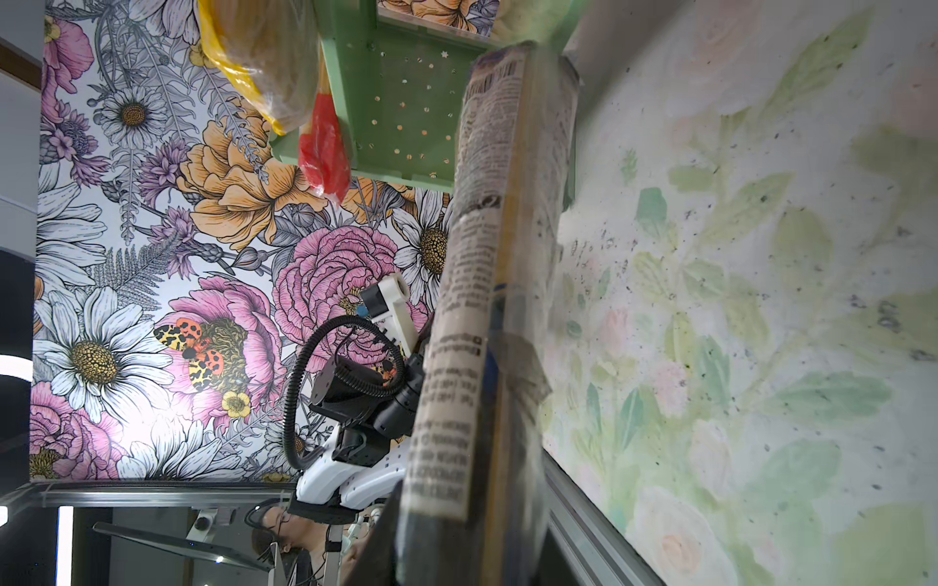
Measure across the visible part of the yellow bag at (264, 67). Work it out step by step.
Real size ≈ 5.8 cm
Edge pixels: (218, 67), (318, 67)
Size in the image = 318 − 218 = 100 px
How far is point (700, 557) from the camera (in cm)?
21.1
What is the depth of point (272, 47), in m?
0.16
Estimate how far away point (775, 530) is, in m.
0.17
